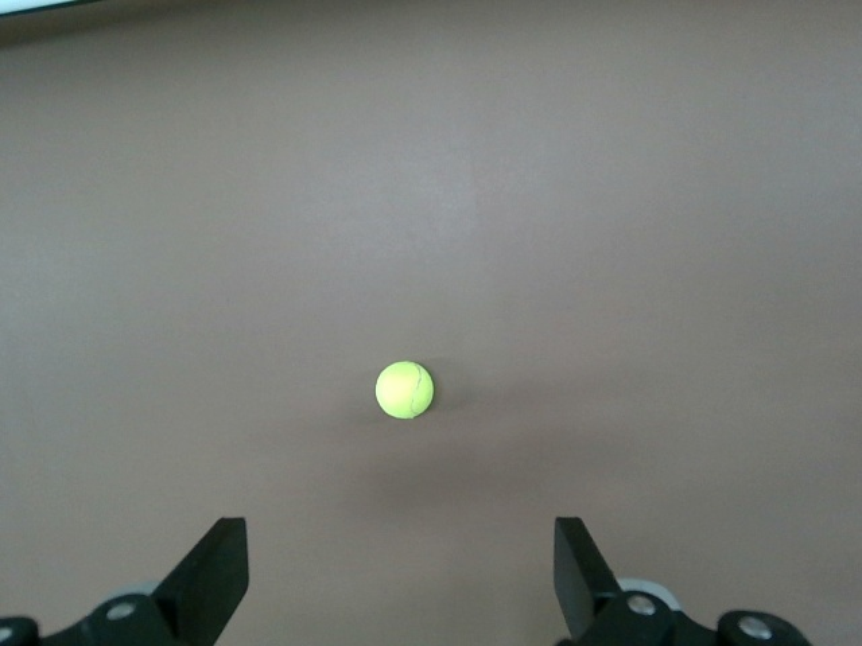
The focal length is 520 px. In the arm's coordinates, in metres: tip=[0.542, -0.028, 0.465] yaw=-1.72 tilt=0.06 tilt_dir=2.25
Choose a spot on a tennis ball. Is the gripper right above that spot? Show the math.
Tennis ball: at (406, 386)
Going straight down, the gripper lands at: (442, 329)
Error right in the picture ≈ -0.040 m
Error up in the picture ≈ -0.057 m
Picture right, in the arm's axes = (cos(yaw), sin(yaw)) = (cos(-1.72), sin(-1.72)) = (-0.149, -0.989)
Picture up, in the arm's axes = (-sin(yaw), cos(yaw)) = (0.989, -0.149)
Move = error right · picture right + error up · picture up = -0.040 · (-0.149, -0.989) + (-0.057) · (0.989, -0.149) = (-0.050, 0.048) m
Target = tip + move = (0.542, -0.028) + (-0.050, 0.048) = (0.492, 0.020) m
Distance to move = √((-0.050)² + 0.048²) = 0.069 m
Lined up (within 0.02 m)? 0.069 ≥ 0.02, so no
